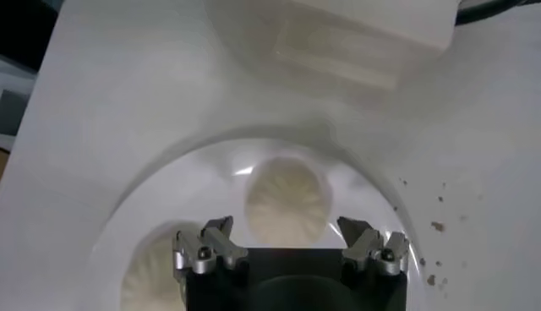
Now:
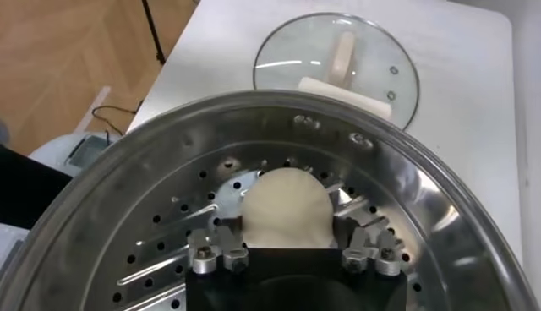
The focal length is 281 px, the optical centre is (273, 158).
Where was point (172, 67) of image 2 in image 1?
out of view
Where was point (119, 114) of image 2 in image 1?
out of view
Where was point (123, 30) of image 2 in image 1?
out of view
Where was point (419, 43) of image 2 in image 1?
out of view
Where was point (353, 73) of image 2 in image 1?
out of view
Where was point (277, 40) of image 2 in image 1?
out of view
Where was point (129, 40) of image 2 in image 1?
out of view
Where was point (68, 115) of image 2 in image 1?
out of view
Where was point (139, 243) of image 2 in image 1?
out of view
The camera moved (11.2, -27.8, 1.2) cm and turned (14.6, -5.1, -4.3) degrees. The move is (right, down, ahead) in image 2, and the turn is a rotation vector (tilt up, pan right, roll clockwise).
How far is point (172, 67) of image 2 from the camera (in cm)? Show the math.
Match in image 1: out of view, so can't triangulate
Estimated depth ≈ 48.0 cm
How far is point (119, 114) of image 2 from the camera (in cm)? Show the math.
Match in image 1: out of view, so can't triangulate
Estimated depth ≈ 129.5 cm
